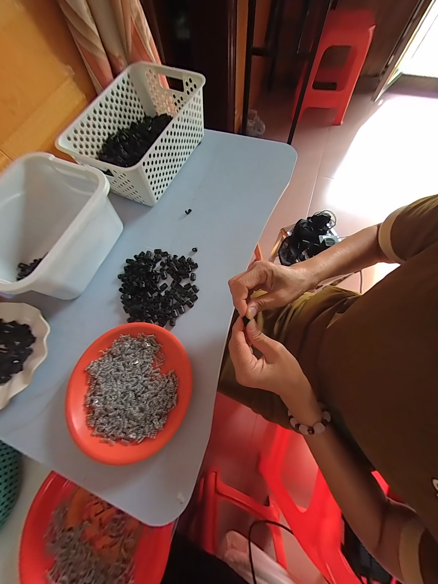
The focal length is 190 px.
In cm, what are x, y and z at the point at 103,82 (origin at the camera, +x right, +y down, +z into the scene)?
(-25.6, -46.3, 42.0)

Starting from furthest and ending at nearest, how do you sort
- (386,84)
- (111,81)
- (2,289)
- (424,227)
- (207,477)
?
(386,84) > (207,477) > (111,81) > (2,289) > (424,227)

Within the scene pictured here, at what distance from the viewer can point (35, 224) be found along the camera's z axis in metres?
0.398

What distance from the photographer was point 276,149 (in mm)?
486

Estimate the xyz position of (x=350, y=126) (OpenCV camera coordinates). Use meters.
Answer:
(0.962, -1.211, 1.396)

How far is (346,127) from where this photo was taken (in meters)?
1.390

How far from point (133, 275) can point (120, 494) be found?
34.4 cm

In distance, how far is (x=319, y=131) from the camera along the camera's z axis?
1.330m

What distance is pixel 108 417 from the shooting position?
29.2 centimetres

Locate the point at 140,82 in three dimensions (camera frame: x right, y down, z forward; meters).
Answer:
(-0.192, -0.510, 0.464)

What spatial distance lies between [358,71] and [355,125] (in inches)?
12.47

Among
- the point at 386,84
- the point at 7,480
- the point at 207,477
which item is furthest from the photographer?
the point at 386,84

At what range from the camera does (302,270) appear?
29.0cm

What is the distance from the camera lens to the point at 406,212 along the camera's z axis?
10.33 inches

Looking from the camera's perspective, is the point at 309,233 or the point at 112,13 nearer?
the point at 112,13

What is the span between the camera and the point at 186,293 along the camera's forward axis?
37.9 cm

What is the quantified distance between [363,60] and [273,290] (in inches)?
69.09

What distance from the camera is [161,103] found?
49.5 centimetres

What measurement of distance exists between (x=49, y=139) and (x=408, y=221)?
2.146 ft

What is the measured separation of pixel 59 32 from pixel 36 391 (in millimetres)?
644

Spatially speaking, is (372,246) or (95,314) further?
(95,314)

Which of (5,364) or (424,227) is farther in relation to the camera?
(5,364)

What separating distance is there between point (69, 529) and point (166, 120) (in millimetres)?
866
